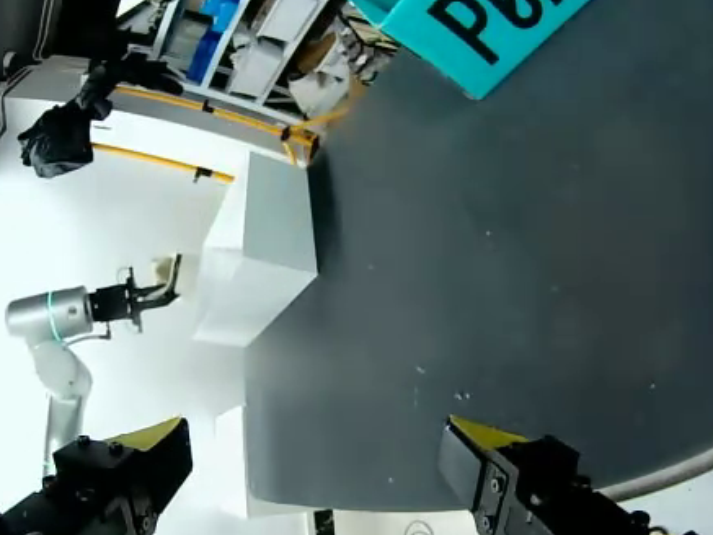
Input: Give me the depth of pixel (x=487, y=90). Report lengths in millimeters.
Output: 354
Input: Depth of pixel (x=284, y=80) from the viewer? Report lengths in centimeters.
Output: 244.4
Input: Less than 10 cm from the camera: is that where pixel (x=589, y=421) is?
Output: no
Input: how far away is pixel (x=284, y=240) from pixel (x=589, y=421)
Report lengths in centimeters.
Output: 53.5
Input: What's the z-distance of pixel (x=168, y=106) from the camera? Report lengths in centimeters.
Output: 198.4
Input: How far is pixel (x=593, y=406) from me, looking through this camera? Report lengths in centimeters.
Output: 20.1
